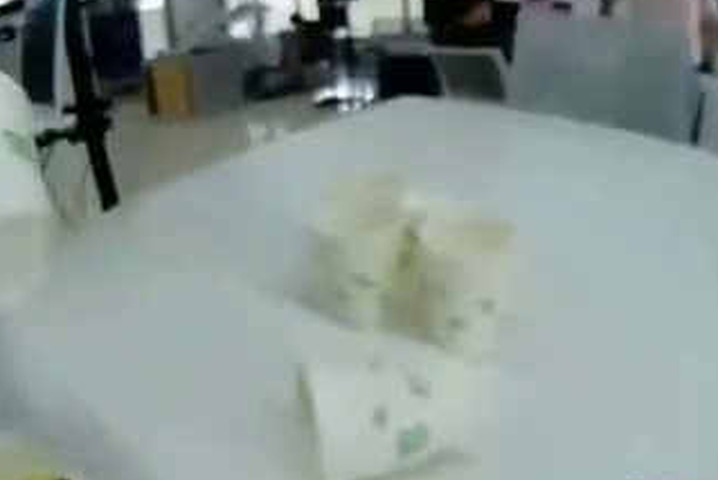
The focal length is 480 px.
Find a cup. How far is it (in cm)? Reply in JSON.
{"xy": [462, 251], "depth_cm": 30.8}
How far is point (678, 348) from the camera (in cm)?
31.4
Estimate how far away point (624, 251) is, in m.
0.452
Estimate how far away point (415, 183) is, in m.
0.645
